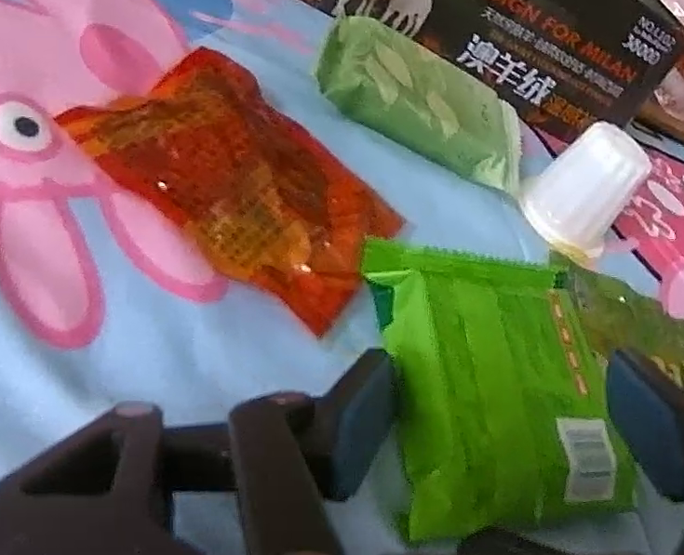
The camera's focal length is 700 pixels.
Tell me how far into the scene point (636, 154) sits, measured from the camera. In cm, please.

24.5

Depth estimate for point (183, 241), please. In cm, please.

16.7

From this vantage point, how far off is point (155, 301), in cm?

15.3

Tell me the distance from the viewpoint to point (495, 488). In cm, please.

14.3

